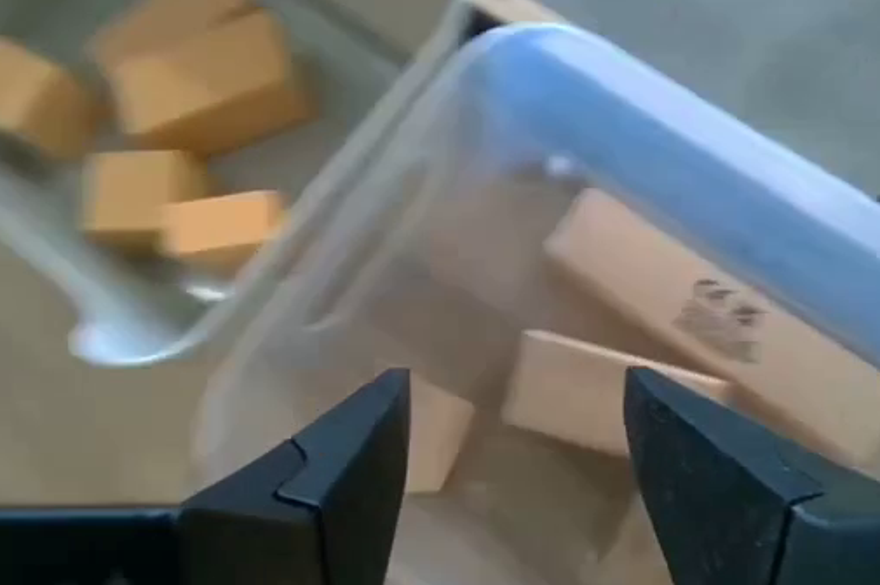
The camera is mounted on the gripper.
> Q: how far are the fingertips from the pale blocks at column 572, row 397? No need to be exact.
62 mm
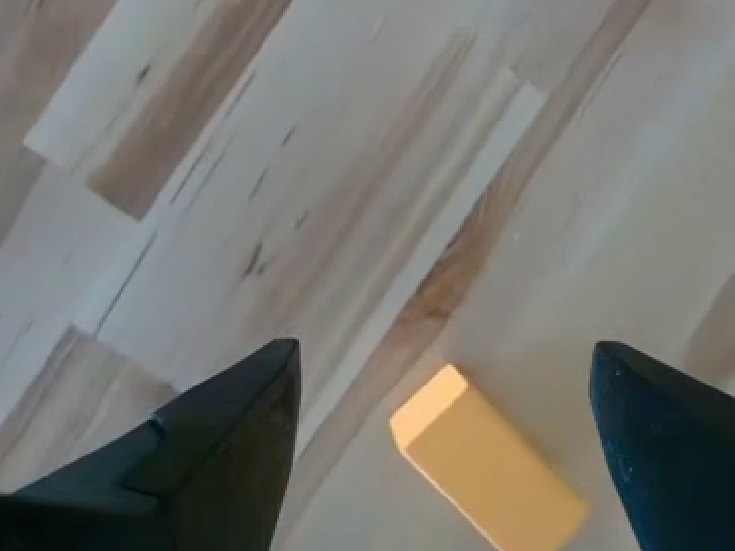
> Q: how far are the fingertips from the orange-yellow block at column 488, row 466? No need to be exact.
97 mm
